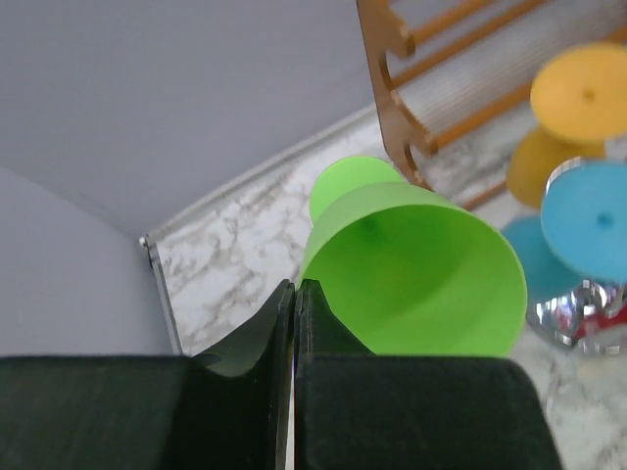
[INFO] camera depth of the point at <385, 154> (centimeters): 70.1
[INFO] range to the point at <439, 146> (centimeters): 49.3
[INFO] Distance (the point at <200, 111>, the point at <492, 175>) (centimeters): 48.7
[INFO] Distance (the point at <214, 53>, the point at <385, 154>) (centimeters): 33.2
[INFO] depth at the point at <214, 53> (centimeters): 55.2
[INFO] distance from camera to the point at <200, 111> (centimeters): 61.9
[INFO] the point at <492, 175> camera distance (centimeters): 62.5
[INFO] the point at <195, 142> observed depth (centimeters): 66.5
